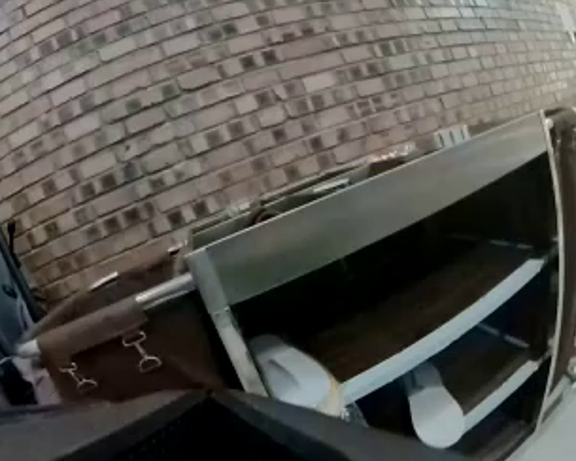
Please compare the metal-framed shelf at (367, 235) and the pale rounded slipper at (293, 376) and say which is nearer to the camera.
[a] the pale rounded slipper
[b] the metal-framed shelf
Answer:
b
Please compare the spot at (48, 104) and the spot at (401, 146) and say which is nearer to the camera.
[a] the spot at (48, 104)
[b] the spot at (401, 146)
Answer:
a
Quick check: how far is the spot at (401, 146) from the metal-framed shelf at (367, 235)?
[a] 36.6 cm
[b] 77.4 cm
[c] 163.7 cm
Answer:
b
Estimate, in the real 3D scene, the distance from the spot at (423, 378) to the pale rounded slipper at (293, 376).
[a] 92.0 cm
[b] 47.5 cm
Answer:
b
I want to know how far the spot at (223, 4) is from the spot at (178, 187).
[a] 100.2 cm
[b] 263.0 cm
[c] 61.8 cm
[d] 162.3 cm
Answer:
c
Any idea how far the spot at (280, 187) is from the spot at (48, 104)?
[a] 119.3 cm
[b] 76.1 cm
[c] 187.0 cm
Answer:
b
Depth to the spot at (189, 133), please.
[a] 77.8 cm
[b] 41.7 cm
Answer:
a
